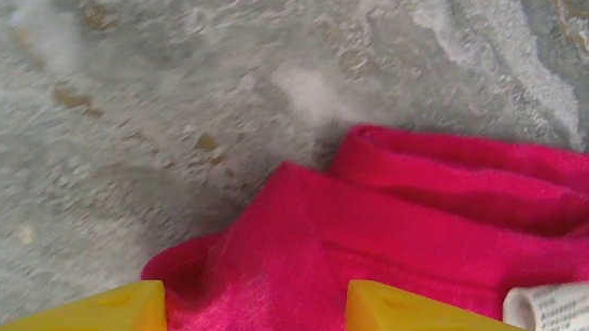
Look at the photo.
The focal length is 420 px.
Q1. Please report the distance between the fingertips and the small white tag. (Unit: millimetres)
A1. 83 millimetres.

Q2. In end-effector terms, how much left/right and up/down until the tool tip points at the red cloth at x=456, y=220? (Unit: millimetres)
A2. Right: 54 millimetres; up: 5 millimetres.

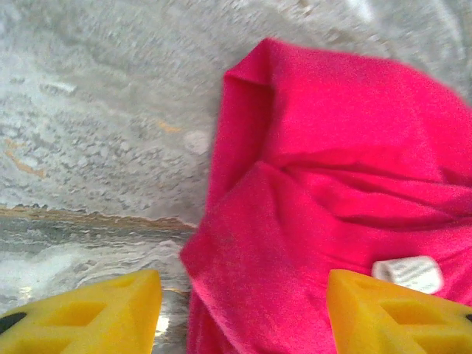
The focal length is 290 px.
Q3. Please report the distance between the fingertips and the red cloth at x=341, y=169. (Unit: millimetres)
A3. 66 millimetres.

